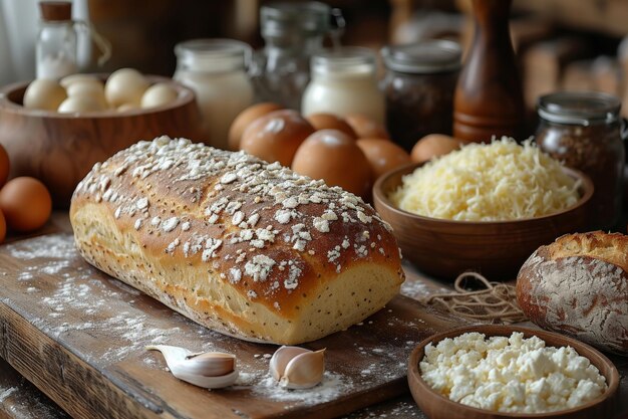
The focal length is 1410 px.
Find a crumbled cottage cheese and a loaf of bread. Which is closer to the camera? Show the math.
Crumbled cottage cheese: at (510, 373), depth ≈ 77.6 cm
Loaf of bread: at (236, 242), depth ≈ 86.6 cm
Depths: 77.6 < 86.6
Closer: crumbled cottage cheese
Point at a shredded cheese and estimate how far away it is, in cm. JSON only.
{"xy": [489, 185], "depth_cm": 97.2}
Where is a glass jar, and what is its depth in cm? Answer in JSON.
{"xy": [587, 145], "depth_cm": 104.0}
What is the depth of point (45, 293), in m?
0.94
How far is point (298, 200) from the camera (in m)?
0.89
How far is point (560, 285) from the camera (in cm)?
85.0
